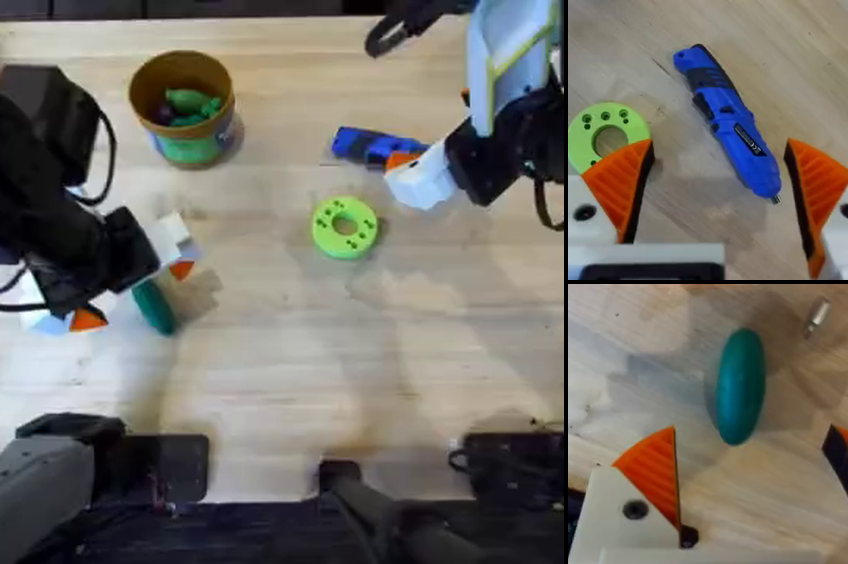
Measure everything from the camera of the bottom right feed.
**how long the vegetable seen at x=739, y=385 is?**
8.5 centimeters

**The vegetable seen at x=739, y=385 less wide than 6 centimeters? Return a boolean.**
true

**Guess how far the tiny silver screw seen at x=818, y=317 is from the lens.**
21.7 centimeters

